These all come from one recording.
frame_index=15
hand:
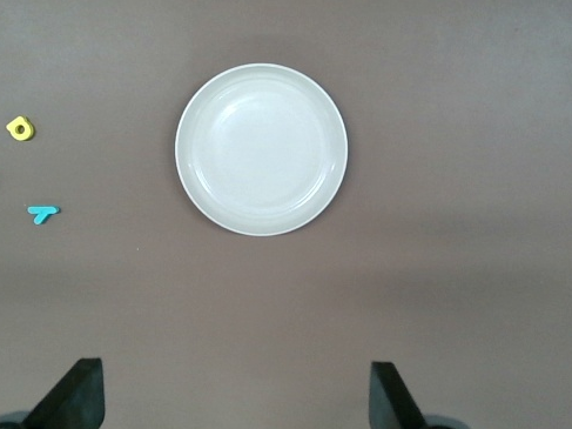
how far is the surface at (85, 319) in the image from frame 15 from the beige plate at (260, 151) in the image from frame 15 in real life 316mm
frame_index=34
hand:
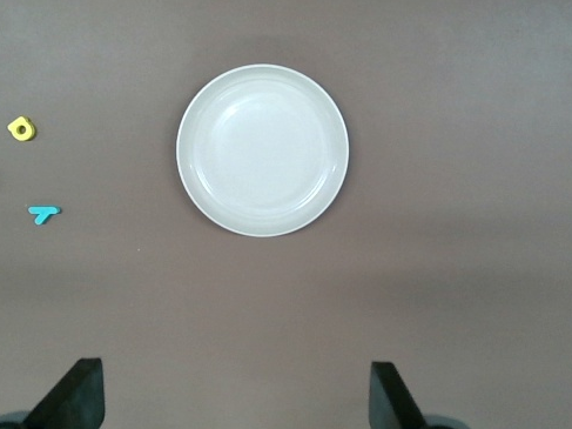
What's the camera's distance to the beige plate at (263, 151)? 541mm
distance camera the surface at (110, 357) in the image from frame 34 595mm
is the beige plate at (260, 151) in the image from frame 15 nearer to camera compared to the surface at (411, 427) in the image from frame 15 no
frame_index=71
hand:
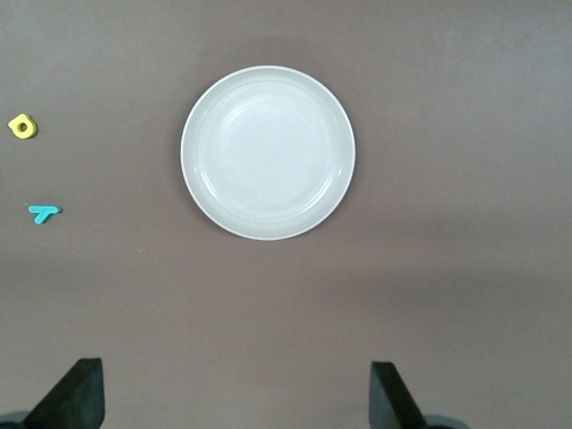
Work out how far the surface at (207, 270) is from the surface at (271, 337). 121mm
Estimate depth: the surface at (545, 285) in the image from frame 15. 593mm
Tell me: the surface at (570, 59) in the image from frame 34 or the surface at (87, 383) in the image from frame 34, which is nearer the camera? the surface at (87, 383) in the image from frame 34
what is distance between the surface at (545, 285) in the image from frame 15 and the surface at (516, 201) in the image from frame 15 119mm
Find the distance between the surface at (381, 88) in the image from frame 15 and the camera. 536mm
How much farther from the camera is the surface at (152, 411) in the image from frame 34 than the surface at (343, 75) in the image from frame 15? 83mm
